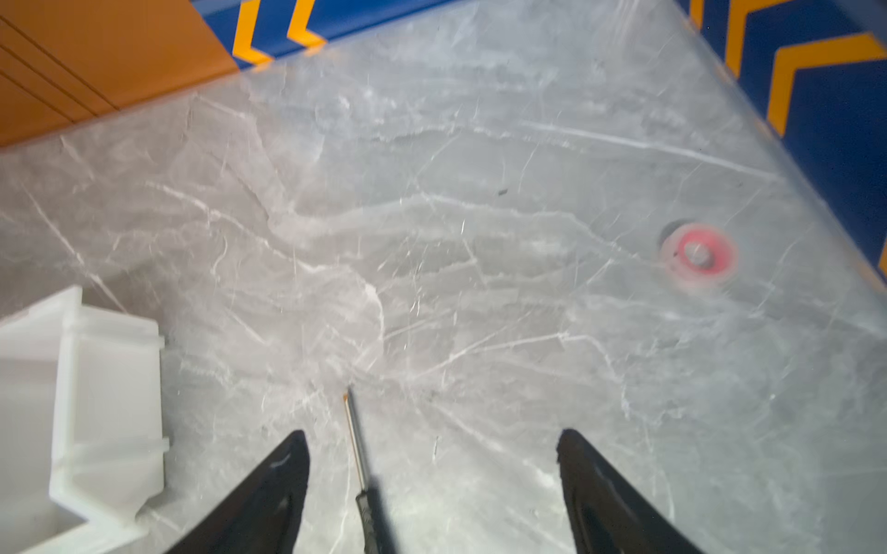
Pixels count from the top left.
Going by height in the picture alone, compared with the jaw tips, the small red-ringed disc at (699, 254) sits higher.
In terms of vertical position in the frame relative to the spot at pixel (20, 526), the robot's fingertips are further up.
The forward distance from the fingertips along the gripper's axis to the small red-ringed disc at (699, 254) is 17.9 centimetres.
